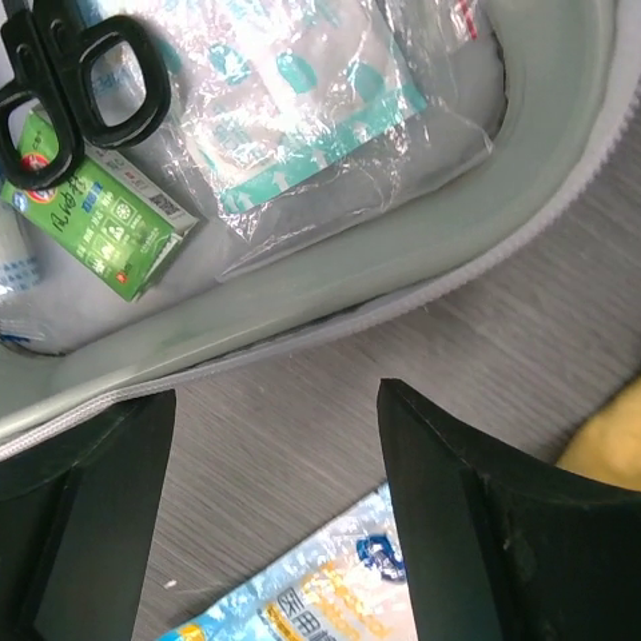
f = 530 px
Q: How far does the arm still need to advance before the fingertips are even with the scissors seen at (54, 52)? Measure in mm.
A: About 70 mm, forward only.
Q: Along the line the hand is pointing, how far ahead of the fingertips does the small green carton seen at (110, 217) lie? Measure in mm.
A: Around 46 mm forward.
Q: Test item: indicate whether the small green carton is located left or right of the gripper.
A: Easy: left.
Q: How far do the fingertips need to slide left or right to match up with the scissors? Measure in mm.
A: Maybe 62 mm to the left.
